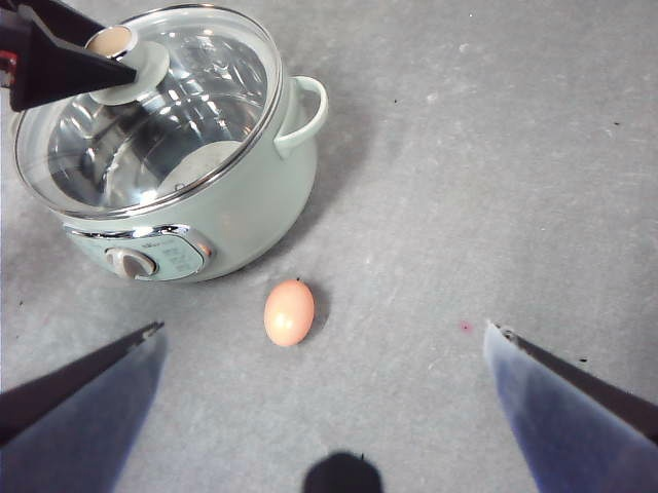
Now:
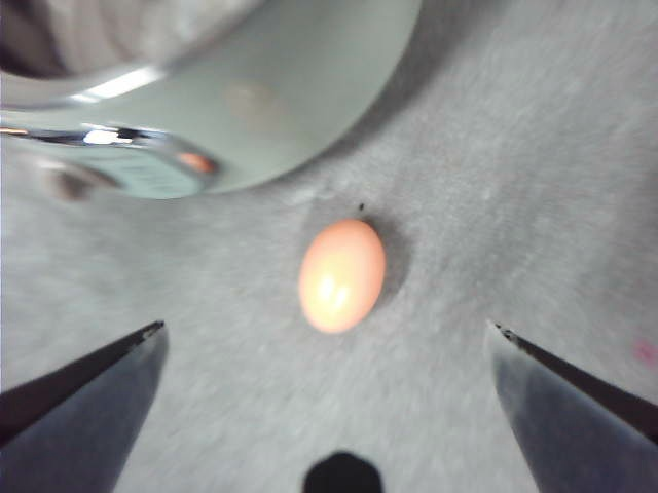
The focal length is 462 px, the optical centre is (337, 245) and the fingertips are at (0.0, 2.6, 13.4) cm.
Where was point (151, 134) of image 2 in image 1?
[182, 227]
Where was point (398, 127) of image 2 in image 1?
[313, 234]
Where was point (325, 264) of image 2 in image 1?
[278, 306]
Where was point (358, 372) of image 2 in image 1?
[306, 376]
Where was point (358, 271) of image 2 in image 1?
[298, 304]
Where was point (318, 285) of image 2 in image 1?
[274, 319]
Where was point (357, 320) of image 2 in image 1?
[301, 339]
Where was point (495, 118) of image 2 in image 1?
[365, 222]
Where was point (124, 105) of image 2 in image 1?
[164, 213]
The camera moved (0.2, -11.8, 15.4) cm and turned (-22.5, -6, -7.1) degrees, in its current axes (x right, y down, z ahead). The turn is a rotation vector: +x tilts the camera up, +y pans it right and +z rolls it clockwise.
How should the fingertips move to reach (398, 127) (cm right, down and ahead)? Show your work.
Match in image 1: (313, 234)
Lens distortion: small
Without the rotation = (313, 234) rotated by (22.5, 6, 7.1) degrees = (376, 41)
Parallax in y = 41 − 127 = -86 px
Pixels from centre = 41 − 245 = -204 px
Depth = (focal length × move down − pixels from centre × move ahead) / parallax = (462 × (-11.8) − (-204) × 15.4) / (-86) = (-5451.6 − (-3141.6)) / (-86) = -2310 / (-86) = 26.9 cm
Right of the camera = (x − centre x) × depth / focal length = (398 − 337) × 26.9 / 462 = 3.6 cm
Down from the camera = (y − centre y) × depth / focal length = (127 − 245) × 26.9 / 462 = -6.9 cm
Offset = (right, down, depth) − fingertips = (3.6, -6.9, 26.9) − (0.0, 2.6, 13.4) = (3.6, -9.5, 13.5) cm
Between the fingers? no
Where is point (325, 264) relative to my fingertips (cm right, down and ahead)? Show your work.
Match in image 1: (278, 306)
Lens distortion: small
Without the rotation = (278, 306) rotated by (22.5, 6, 7.1) degrees = (331, 117)
Parallax in y = 117 − 264 = -147 px
Pixels from centre = 117 − 245 = -128 px
Depth = (focal length × move down − pixels from centre × move ahead) / parallax = (462 × (-11.8) − (-128) × 15.4) / (-147) = (-5451.6 − (-1971.2)) / (-147) = -3480.4 / (-147) = 23.7 cm
Right of the camera = (x − centre x) × depth / focal length = (325 − 337) × 23.7 / 462 = -0.6 cm
Down from the camera = (y − centre y) × depth / focal length = (264 − 245) × 23.7 / 462 = 1.0 cm
Offset = (right, down, depth) − fingertips = (-0.6, 1.0, 23.7) − (0.0, 2.6, 13.4) = (-0.6, -1.6, 10.3) cm
Between the fingers? no
